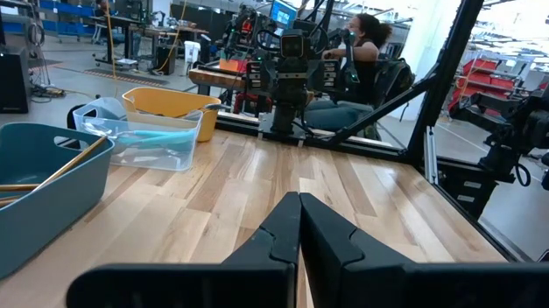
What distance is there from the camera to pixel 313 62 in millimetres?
564

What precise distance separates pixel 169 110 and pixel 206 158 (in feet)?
0.715

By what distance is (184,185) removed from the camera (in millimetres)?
466

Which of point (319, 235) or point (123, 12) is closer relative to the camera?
point (319, 235)

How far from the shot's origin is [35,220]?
259 mm

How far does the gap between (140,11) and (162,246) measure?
542.4 cm

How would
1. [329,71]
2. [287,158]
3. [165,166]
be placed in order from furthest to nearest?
[287,158]
[329,71]
[165,166]

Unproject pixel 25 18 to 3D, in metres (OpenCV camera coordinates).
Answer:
(-3.353, -1.823, 3.805)

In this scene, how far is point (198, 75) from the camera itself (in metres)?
1.721

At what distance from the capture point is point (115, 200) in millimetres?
392

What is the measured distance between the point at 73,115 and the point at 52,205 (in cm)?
23.0

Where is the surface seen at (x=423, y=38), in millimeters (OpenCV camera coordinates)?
(2503, -1937, 4741)

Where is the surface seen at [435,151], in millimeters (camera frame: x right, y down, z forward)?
(404, -5, 707)

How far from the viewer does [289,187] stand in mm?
523

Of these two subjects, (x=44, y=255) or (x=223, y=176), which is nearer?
(x=44, y=255)

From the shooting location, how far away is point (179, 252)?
12.76 inches

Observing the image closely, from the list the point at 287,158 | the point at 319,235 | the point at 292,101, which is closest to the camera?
the point at 319,235

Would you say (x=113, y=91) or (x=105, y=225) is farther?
(x=113, y=91)

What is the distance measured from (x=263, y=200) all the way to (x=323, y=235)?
0.399 meters

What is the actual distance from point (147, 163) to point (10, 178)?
0.182 m

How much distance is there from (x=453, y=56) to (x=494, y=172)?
1.132 feet

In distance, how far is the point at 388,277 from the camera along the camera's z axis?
0.041 meters

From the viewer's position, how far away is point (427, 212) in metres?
0.525
